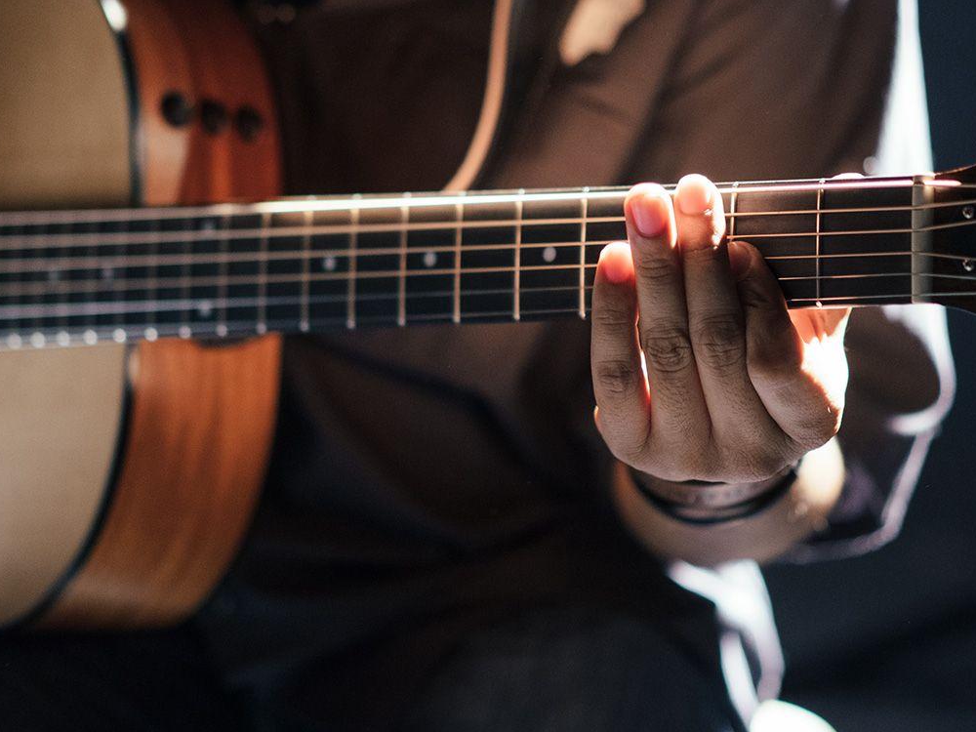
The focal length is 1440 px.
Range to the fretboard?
About 52.6 cm
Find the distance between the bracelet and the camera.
About 56.5 cm
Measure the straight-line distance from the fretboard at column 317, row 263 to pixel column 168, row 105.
About 12.1 cm
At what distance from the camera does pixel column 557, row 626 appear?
About 58.8 cm
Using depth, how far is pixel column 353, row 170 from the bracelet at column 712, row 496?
About 22.9 cm
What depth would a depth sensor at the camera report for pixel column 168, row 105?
About 59.5 cm
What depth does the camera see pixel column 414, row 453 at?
About 64.4 cm
